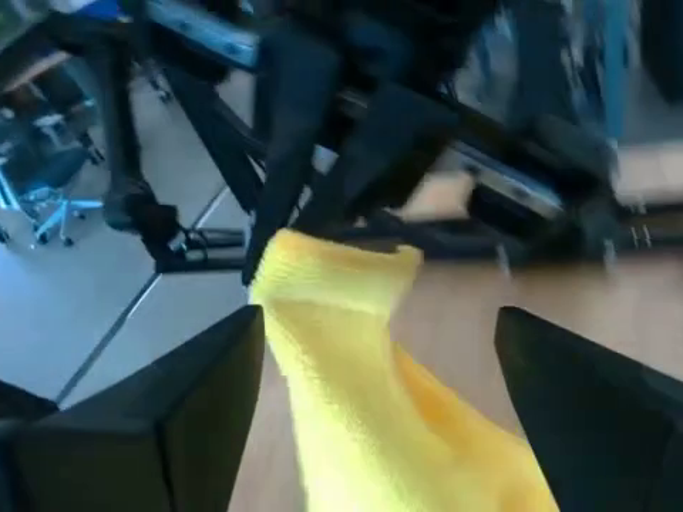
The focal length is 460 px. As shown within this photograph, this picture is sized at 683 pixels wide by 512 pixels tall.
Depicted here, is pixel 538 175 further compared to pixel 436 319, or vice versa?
pixel 436 319

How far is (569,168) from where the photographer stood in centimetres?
17.5

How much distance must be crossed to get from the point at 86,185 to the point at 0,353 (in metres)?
1.545

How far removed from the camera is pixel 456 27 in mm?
153

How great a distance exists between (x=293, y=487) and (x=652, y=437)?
0.429 metres

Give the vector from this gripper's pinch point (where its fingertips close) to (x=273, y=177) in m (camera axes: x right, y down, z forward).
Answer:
(-0.032, -0.044, 0.042)

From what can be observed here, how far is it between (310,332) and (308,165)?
5.3 cm

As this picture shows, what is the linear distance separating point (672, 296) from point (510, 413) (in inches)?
7.37

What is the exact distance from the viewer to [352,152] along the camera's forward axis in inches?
5.84

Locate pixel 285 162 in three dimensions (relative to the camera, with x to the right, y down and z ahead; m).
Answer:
(-0.018, -0.030, 0.149)

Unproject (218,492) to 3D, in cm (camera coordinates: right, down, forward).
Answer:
(-2.2, 4.3, 8.3)

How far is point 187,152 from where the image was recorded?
10.984 feet

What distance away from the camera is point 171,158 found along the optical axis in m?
3.357

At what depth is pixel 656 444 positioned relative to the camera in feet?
0.200

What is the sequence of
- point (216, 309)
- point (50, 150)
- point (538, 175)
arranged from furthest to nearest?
point (50, 150), point (216, 309), point (538, 175)

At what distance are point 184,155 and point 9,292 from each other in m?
1.510

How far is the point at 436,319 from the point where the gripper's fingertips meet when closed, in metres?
0.417

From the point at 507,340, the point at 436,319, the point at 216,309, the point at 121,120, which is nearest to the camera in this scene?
the point at 507,340

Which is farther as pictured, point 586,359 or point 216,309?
point 216,309

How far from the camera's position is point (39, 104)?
3.260 m

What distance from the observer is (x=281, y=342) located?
5.36 inches

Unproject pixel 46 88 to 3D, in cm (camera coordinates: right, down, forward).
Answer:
(-212.0, -120.0, 326.8)

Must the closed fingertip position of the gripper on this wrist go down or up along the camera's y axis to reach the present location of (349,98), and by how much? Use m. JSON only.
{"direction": "up", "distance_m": 0.071}

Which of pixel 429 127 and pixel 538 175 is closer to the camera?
pixel 429 127

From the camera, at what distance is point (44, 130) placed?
332.4cm

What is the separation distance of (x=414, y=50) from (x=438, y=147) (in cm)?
3.3

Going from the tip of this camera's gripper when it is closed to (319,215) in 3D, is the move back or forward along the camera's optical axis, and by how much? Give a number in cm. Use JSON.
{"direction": "forward", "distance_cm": 3.7}
